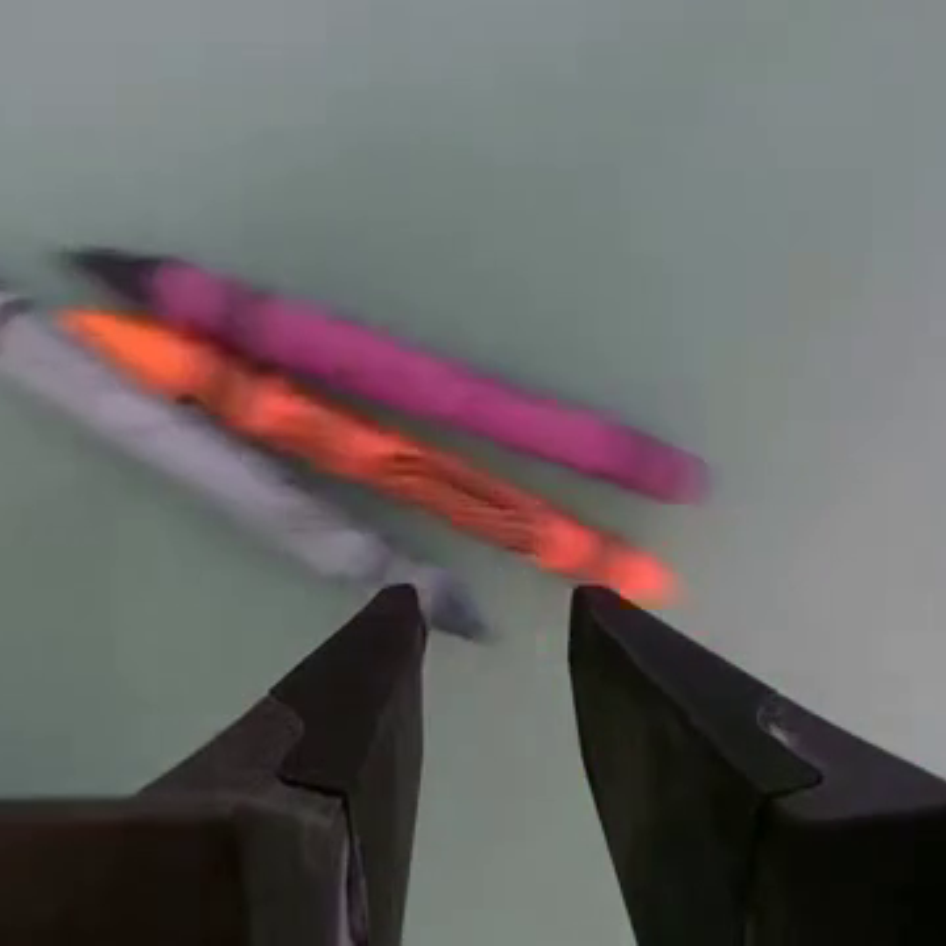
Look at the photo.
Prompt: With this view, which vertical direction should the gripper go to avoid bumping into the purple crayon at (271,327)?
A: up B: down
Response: B

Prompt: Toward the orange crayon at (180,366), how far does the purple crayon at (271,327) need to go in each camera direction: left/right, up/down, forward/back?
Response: left: 1.4cm, down: 0.6cm and back: 0.1cm

